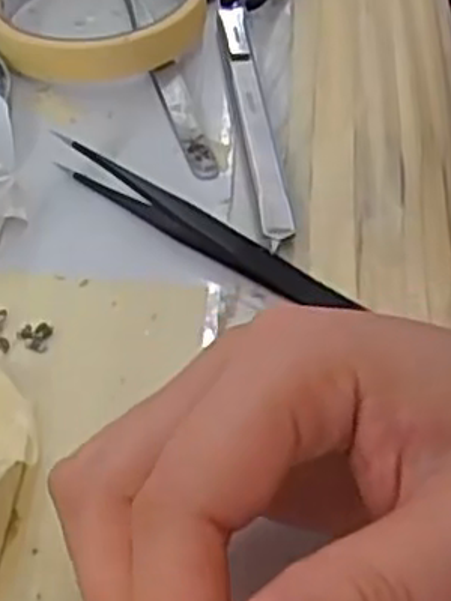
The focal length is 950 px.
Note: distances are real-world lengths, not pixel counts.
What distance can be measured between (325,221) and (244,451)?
6.18 inches

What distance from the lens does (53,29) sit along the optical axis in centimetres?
39.0

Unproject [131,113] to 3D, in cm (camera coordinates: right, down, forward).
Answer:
(-3.5, -7.0, 35.1)

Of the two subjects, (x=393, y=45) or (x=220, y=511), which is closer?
(x=220, y=511)

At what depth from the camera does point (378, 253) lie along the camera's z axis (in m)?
0.309

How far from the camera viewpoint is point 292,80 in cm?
36.1

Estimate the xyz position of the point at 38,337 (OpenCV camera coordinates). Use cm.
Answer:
(-5.6, 1.1, 27.8)

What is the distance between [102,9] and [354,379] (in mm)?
264

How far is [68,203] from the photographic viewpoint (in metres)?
0.320

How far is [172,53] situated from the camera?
0.358 m

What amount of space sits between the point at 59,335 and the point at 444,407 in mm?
134

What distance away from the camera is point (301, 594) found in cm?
15.3

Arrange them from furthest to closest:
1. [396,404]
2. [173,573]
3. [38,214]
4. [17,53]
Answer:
[17,53] → [38,214] → [396,404] → [173,573]

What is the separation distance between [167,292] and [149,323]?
0.042 ft

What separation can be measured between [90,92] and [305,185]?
92 mm

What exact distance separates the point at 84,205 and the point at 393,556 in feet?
0.628

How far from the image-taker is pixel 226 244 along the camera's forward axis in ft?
0.979

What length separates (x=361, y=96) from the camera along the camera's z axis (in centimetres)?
35.0

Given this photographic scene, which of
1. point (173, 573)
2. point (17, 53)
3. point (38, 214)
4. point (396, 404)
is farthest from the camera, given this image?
point (17, 53)

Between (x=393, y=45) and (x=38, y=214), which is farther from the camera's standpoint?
(x=393, y=45)

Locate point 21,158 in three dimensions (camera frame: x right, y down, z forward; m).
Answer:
(-0.072, -0.051, 0.331)

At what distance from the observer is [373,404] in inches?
7.05

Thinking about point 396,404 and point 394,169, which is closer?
point 396,404
